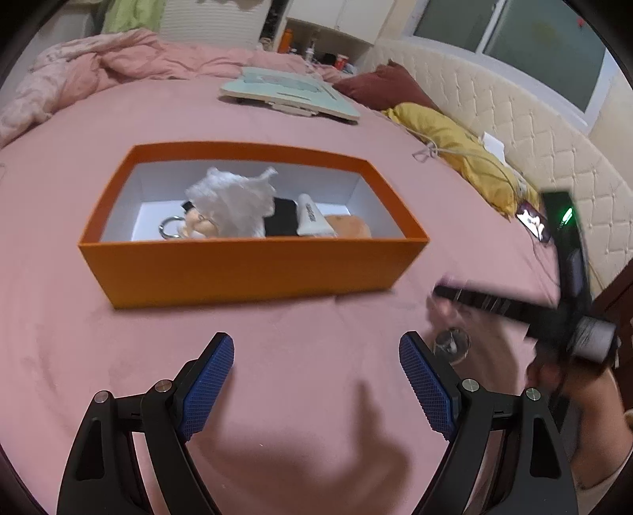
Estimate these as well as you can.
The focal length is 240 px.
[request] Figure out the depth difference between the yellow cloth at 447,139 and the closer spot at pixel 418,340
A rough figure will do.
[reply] 50 cm
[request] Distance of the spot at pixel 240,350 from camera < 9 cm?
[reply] No
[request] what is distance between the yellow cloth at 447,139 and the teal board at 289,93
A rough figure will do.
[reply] 49 cm
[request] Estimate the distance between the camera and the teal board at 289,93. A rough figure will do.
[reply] 52 cm
